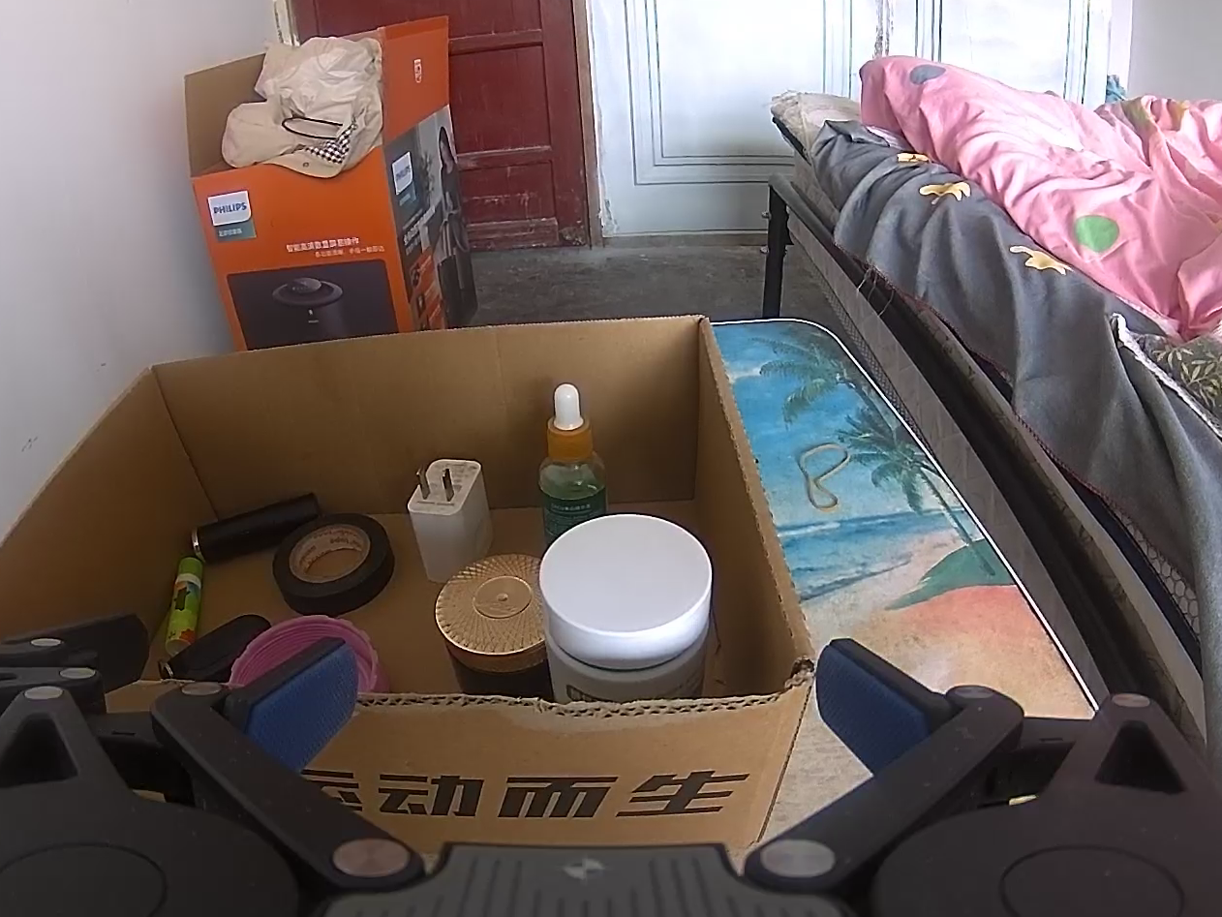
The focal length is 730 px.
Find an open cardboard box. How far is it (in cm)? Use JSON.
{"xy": [759, 738], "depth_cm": 18.3}
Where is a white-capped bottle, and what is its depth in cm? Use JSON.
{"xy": [626, 607], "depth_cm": 20.0}
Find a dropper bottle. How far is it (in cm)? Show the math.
Position in the image: (572, 472)
Edge pixels: (540, 465), (599, 460)
Size in pixels = √((599 − 540)² + (465 − 460)²) = 59 px
True size ≈ 2.7 cm
Distance from the camera = focal length × true size / size in pixels = 730 × 2.7 / 59 = 33.4 cm
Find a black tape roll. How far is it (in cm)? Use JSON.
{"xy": [333, 564], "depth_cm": 36.2}
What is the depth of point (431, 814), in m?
0.218
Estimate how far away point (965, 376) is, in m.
0.658
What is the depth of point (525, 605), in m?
0.285
